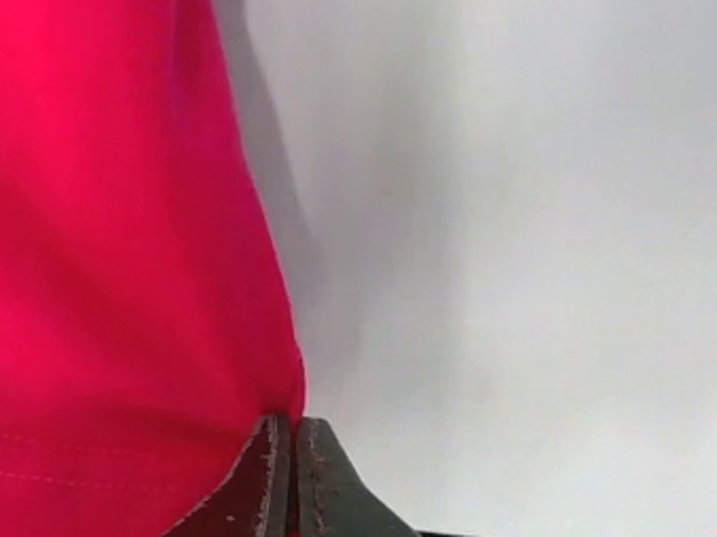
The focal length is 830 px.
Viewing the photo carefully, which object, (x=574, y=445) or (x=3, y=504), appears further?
(x=574, y=445)

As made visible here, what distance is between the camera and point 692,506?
16.9 cm

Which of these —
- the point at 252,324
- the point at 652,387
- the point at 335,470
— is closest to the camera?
the point at 335,470

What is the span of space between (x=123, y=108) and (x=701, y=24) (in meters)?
0.098

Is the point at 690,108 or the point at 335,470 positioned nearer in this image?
the point at 335,470

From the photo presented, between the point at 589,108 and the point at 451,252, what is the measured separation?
3.6 cm

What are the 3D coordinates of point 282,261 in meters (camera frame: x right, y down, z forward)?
(-0.016, -0.001, 0.170)

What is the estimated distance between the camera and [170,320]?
0.142 m

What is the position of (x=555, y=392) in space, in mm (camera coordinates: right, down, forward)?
(39, 25, 168)

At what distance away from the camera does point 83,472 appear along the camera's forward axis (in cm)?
14.8

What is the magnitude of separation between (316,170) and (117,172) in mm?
42

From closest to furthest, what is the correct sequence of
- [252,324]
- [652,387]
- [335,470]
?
[335,470] → [252,324] → [652,387]

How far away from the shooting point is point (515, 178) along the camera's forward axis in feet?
0.521

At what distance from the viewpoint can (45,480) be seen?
0.147 meters

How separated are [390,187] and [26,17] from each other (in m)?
0.071

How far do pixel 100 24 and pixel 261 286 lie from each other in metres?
0.049

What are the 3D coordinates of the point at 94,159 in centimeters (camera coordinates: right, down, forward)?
(-4.4, -1.8, 13.7)

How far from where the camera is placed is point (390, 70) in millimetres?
158

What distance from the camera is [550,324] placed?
0.540ft

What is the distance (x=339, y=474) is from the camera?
0.112 metres

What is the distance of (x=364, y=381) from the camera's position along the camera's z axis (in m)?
0.174

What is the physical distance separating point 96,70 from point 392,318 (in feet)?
0.242
